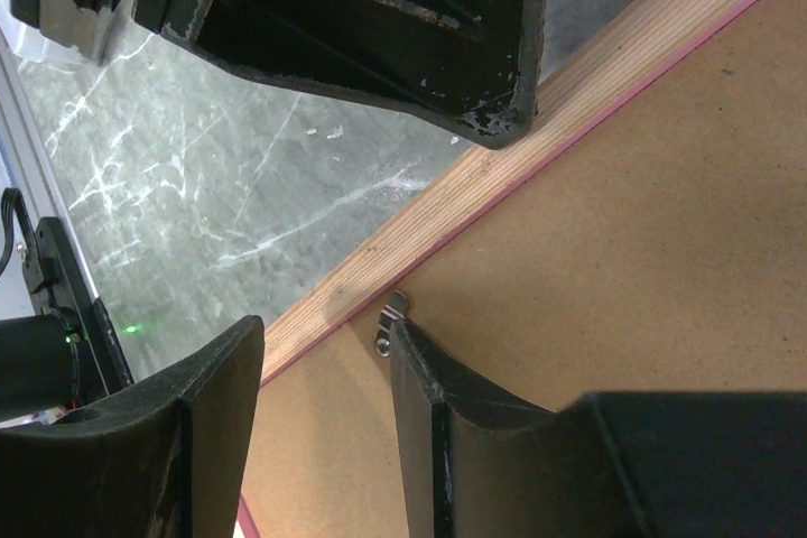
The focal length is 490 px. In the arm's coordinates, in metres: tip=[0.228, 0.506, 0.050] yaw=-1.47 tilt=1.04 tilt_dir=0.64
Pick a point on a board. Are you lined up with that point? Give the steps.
Board: at (646, 247)
Going straight down, the gripper lands at: (369, 320)
Offset right in the picture ≈ 0.080 m
Offset up in the picture ≈ 0.025 m
Picture right, in the arm's axes = (cos(yaw), sin(yaw)) = (cos(-1.47), sin(-1.47)) = (0.101, -0.995)
Picture up, in the arm's axes = (-sin(yaw), cos(yaw)) = (0.995, 0.101)
Move = offset right × picture right + offset up × picture up = 0.080 × (0.101, -0.995) + 0.025 × (0.995, 0.101) = (0.033, -0.077) m
New position = tip + move = (0.228, 0.506) + (0.033, -0.077) = (0.261, 0.429) m
Length of the move = √(0.033² + (-0.077)²) = 0.084 m
Lined up (within 0.02 m)? 0.084 ≥ 0.02, so no
